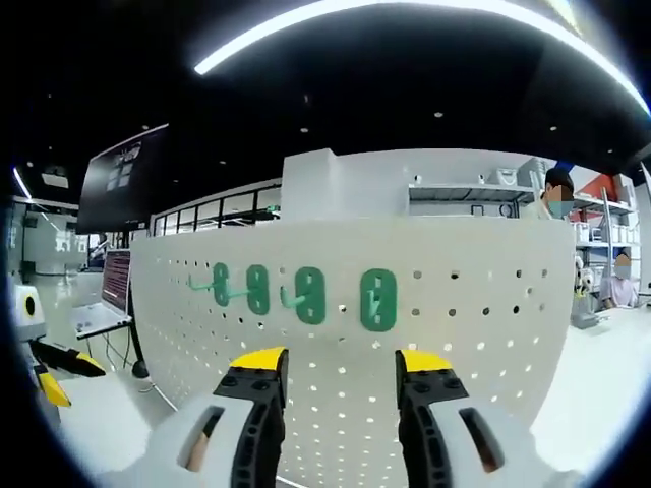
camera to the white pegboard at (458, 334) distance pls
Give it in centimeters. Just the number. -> 12.4
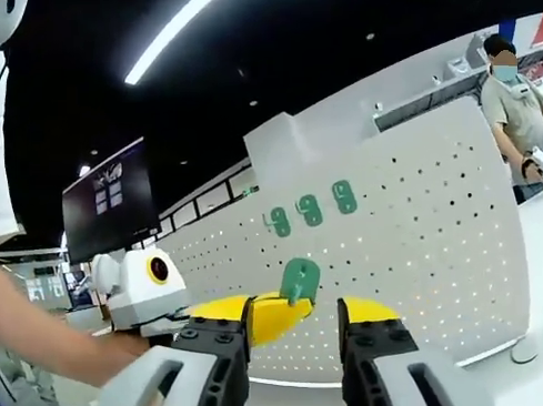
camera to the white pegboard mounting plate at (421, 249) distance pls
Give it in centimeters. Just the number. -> 24.6
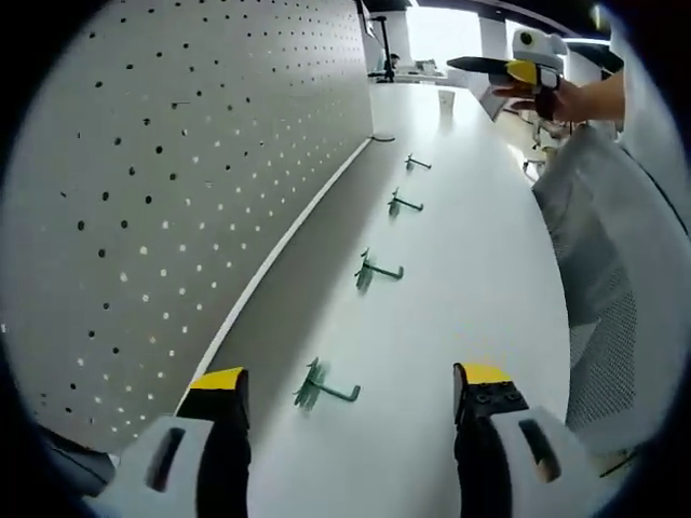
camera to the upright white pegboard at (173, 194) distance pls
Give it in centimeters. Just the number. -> 12.9
